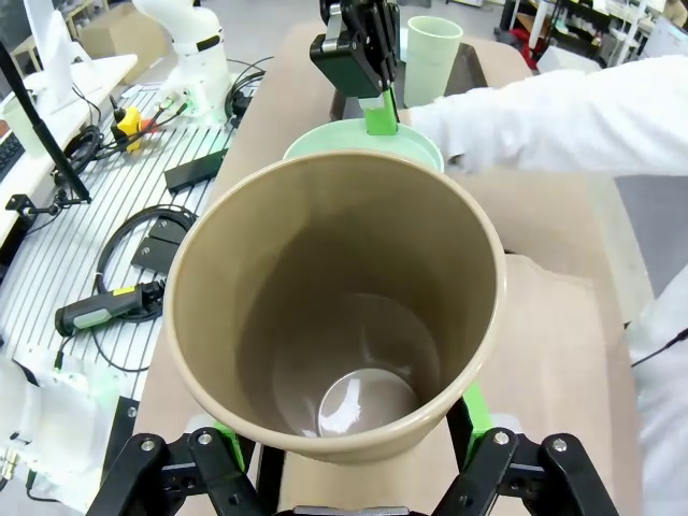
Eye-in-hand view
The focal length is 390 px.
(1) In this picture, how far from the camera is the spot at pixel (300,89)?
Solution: 682 mm
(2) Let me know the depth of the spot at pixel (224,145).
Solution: 798 mm
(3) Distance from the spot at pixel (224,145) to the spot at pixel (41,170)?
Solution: 464 mm
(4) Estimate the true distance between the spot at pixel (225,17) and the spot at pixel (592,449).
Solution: 3675 mm
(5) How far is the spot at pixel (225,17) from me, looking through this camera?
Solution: 2796 mm
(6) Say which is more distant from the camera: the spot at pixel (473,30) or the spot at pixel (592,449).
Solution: the spot at pixel (473,30)
